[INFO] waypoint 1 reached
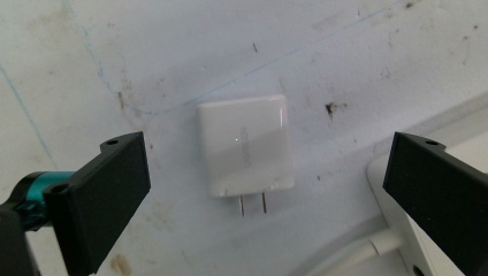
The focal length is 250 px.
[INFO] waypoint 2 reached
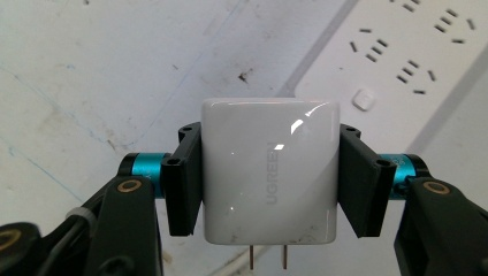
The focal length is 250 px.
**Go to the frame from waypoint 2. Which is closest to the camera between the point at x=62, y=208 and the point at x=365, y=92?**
Looks like the point at x=365, y=92.

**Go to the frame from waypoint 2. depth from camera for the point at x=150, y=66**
Maybe 0.213 m.

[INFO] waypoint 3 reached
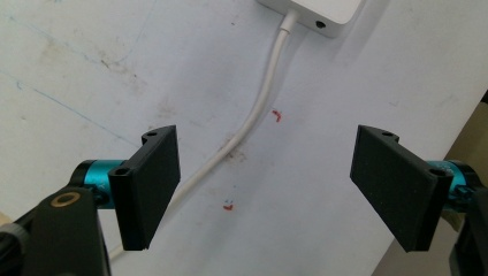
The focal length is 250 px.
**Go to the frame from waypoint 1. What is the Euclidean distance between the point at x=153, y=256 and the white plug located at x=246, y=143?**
It comes to 0.100 m.

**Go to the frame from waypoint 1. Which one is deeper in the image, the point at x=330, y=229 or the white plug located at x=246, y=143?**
Probably the point at x=330, y=229.

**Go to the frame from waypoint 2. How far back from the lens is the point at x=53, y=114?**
The camera is 0.219 m from the point at x=53, y=114.

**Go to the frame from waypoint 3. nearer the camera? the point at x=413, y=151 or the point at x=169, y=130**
It looks like the point at x=169, y=130 is nearer.

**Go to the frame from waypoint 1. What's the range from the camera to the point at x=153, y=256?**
Roughly 0.159 m from the viewpoint.

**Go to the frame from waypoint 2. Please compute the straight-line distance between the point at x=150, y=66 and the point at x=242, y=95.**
Roughly 0.083 m.

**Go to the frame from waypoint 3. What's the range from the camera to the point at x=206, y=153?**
Estimated at 0.236 m.

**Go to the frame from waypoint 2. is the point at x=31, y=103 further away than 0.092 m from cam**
Yes

